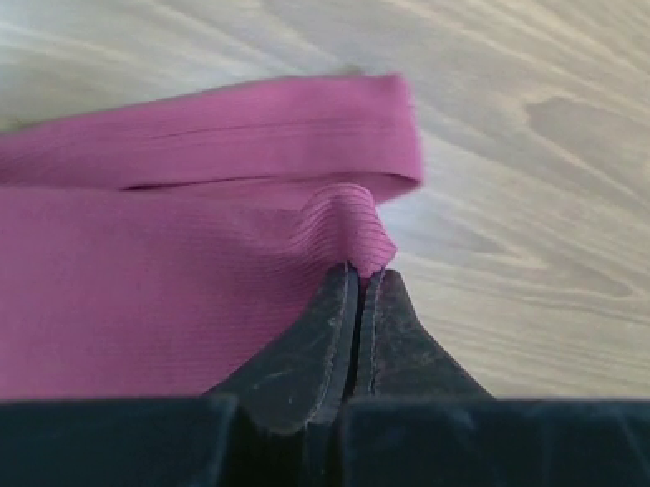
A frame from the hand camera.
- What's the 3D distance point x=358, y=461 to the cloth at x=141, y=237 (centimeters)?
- Roughly 19.9 cm
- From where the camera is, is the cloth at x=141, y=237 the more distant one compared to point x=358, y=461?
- Yes
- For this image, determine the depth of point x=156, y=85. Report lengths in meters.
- Roughly 0.236 m
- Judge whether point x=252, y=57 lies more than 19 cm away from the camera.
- Yes
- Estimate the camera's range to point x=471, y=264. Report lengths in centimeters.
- Roughly 31.2 cm
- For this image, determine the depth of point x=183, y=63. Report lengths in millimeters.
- Roughly 238 mm
